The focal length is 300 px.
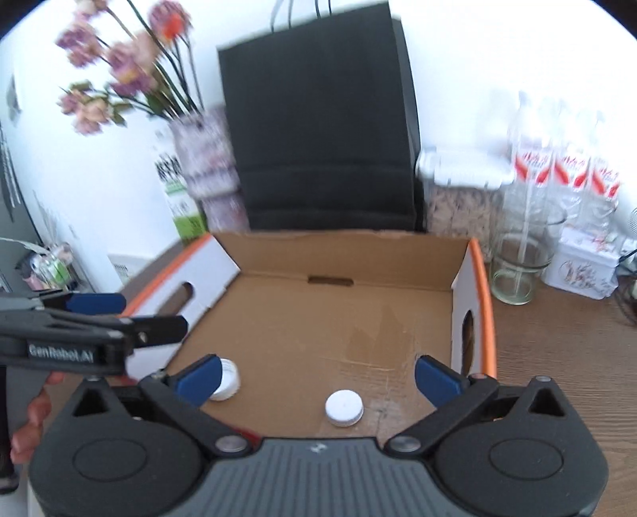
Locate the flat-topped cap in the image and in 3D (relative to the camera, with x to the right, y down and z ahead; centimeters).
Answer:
(343, 408), at (1.8, 9.4, 21.6)

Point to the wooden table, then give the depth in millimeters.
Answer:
[565,358], 207 millimeters

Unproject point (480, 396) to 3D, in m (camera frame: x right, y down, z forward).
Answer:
(0.046, 0.031, 0.072)

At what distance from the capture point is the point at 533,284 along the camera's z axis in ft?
0.874

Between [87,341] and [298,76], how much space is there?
13.65 inches

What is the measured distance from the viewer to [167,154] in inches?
18.18

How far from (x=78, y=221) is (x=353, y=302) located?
4.724ft

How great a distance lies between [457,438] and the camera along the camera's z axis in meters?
0.054

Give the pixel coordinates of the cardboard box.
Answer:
[350, 330]

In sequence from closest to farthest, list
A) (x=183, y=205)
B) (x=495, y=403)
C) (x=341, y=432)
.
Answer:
(x=495, y=403) < (x=341, y=432) < (x=183, y=205)

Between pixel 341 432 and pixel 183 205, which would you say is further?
pixel 183 205

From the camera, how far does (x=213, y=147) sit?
15.77 inches

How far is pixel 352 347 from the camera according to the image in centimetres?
27.9

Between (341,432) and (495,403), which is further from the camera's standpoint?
(341,432)

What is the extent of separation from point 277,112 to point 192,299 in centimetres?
26.0

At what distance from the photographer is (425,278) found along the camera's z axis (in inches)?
12.51

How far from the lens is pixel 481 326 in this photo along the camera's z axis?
7.38 inches

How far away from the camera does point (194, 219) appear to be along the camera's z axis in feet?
1.784

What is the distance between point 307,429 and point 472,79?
0.458 m

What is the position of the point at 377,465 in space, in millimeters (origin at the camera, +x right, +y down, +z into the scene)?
(11, 34, 49)
